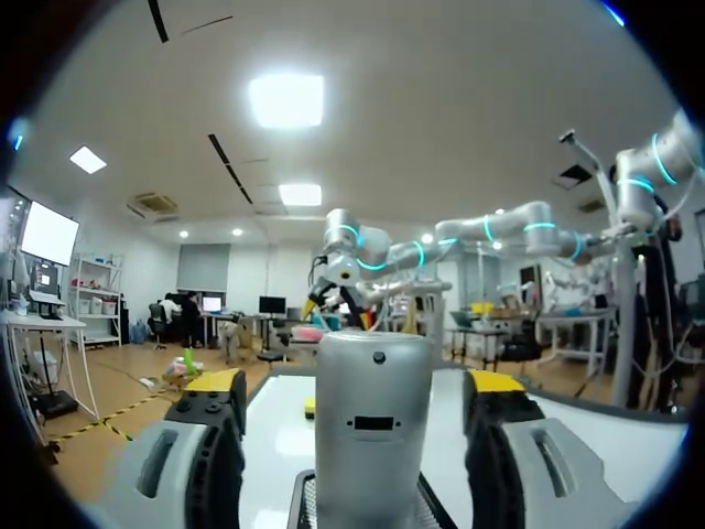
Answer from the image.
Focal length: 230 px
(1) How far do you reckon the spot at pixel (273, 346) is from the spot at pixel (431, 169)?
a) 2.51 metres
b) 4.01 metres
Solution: b
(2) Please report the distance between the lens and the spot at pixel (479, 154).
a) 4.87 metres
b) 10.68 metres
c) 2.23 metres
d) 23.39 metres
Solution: c
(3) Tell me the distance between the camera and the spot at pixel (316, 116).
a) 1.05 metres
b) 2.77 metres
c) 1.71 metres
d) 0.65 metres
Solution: c
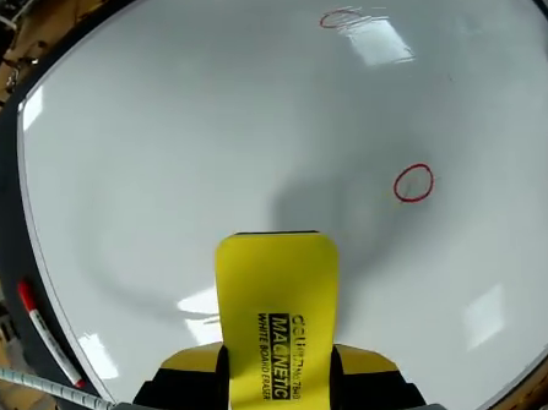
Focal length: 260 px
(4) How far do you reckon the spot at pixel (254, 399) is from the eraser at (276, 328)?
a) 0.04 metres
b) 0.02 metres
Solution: a
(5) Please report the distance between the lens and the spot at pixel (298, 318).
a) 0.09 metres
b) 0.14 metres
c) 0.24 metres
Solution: a
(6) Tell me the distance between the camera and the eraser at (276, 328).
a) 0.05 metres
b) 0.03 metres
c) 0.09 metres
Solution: c
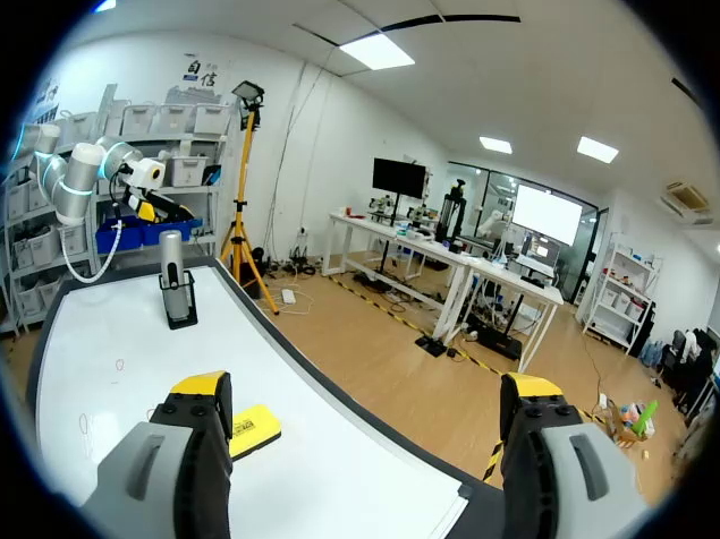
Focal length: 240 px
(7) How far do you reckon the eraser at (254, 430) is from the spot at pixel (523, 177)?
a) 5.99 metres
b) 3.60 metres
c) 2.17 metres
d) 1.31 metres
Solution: a
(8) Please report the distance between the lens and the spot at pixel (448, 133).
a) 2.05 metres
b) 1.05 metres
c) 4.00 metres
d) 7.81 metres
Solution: c
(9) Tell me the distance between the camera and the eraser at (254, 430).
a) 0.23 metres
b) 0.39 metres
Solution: a
